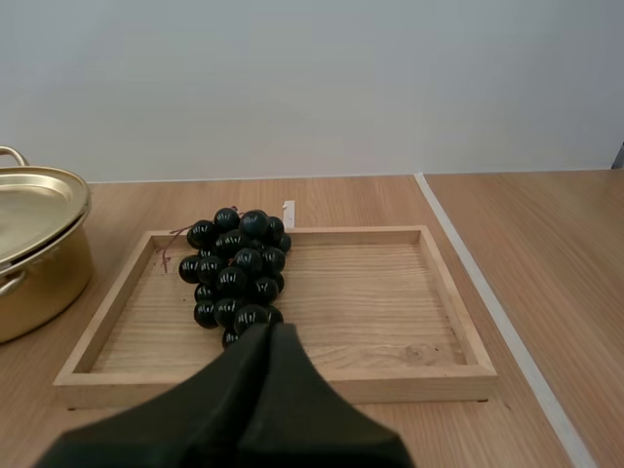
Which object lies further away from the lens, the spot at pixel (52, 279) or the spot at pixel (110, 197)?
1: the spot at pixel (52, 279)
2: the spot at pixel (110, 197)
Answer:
2: the spot at pixel (110, 197)
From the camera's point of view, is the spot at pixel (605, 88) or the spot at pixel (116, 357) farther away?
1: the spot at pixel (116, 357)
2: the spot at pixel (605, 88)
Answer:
2: the spot at pixel (605, 88)
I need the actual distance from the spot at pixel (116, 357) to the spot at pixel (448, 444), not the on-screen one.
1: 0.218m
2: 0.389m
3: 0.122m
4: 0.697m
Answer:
1: 0.218m
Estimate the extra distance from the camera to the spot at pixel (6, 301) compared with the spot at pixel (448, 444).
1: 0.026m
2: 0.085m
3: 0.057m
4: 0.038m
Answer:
4: 0.038m
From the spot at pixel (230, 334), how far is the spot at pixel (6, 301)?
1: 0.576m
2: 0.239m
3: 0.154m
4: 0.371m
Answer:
3: 0.154m
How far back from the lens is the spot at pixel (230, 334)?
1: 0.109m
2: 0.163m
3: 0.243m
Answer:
3: 0.243m
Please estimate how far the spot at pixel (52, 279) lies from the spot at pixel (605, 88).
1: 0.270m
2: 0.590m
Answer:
2: 0.590m
